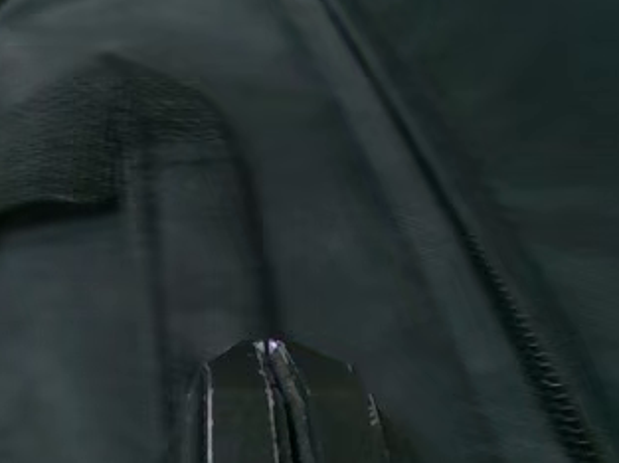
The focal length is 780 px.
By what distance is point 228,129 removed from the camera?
0.467 ft

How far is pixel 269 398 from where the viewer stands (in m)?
0.077

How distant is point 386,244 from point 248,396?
0.175 feet

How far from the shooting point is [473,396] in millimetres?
103

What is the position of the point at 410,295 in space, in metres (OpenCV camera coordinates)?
(0.015, 0.010, 0.117)

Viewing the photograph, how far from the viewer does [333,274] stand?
0.120 metres

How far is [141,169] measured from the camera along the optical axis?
0.137 m

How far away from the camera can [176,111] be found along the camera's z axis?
0.481 ft

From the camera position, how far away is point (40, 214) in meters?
0.135

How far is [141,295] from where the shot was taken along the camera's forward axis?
0.121 m

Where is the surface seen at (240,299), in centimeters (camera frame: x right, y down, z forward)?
(-1.1, 1.0, 11.8)

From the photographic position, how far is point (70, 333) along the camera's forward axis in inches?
4.70

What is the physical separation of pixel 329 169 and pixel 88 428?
0.059 metres

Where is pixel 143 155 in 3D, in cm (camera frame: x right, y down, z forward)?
(-3.0, -1.4, 13.9)
